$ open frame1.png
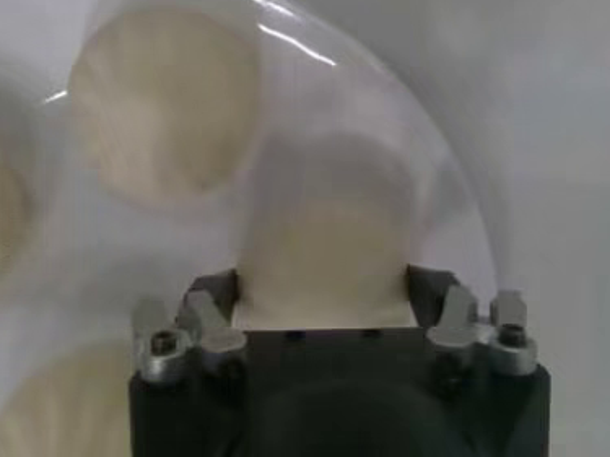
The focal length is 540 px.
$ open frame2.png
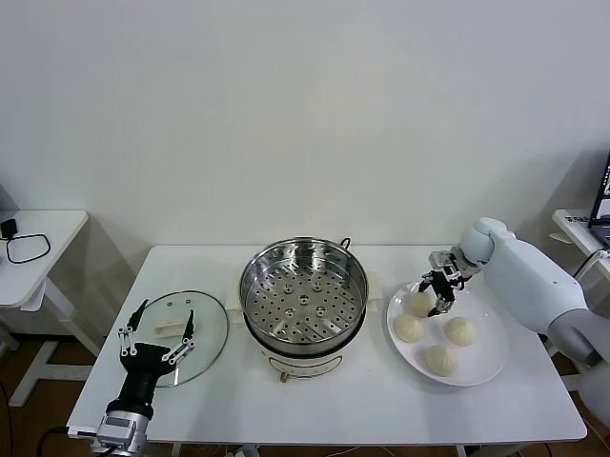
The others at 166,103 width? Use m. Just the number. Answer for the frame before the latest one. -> 0.076
